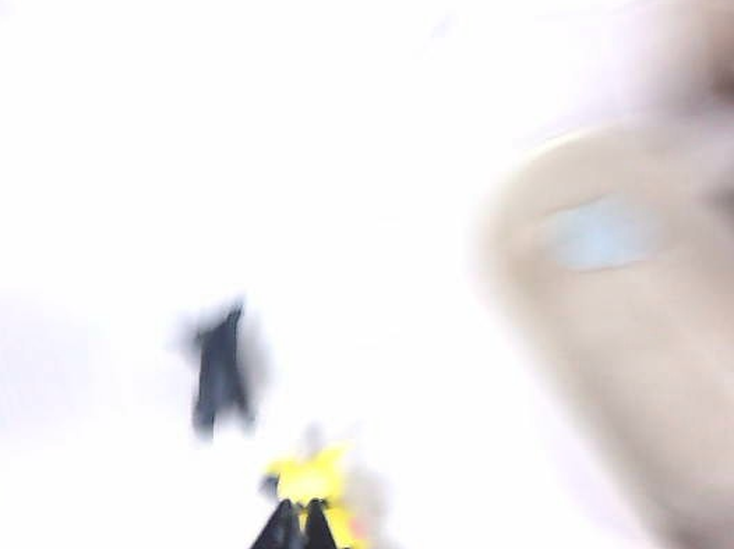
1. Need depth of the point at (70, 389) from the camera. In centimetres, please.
About 28.4 cm.
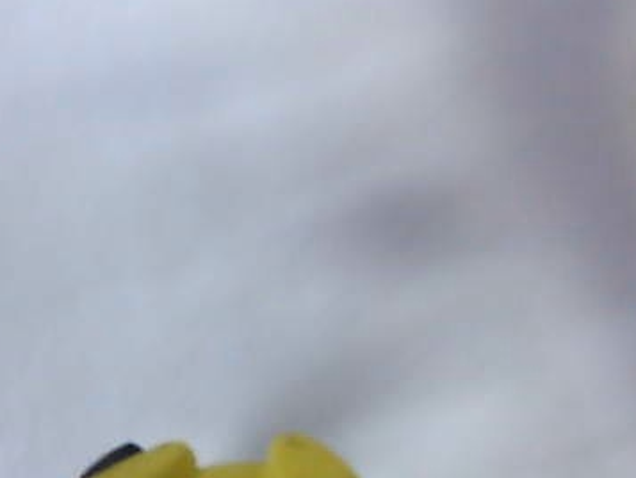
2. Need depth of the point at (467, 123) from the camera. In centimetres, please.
About 14.3 cm.
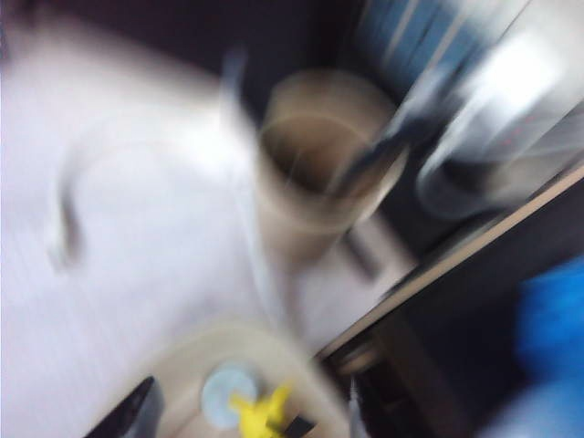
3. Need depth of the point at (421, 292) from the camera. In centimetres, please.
About 17.1 cm.
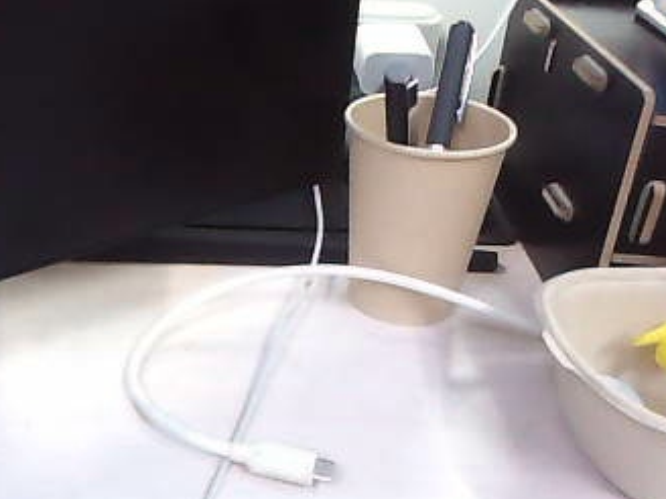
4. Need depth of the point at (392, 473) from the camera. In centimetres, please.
About 34.7 cm.
